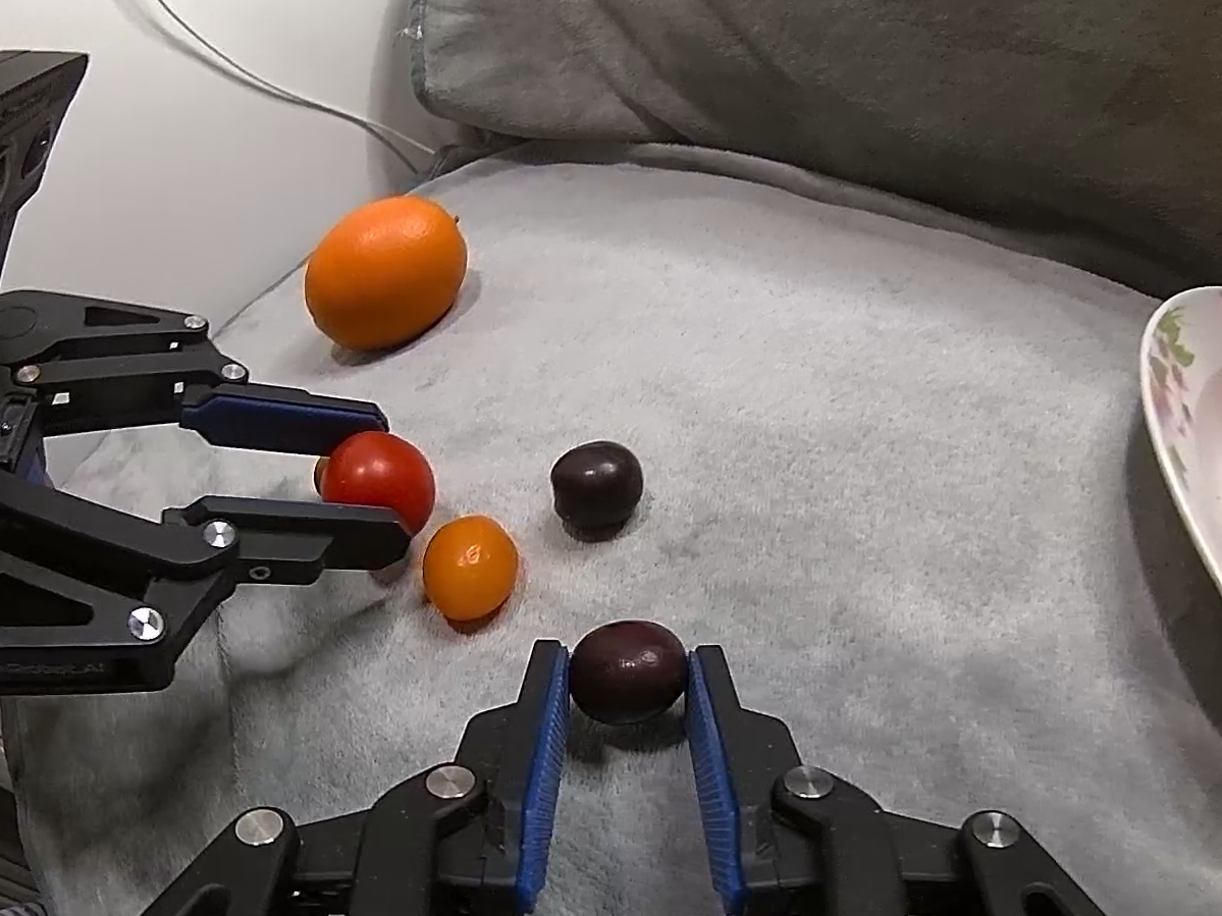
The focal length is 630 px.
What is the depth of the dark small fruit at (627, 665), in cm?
12.4
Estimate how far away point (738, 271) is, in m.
0.23
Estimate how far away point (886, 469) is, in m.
0.16
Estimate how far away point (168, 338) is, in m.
0.14
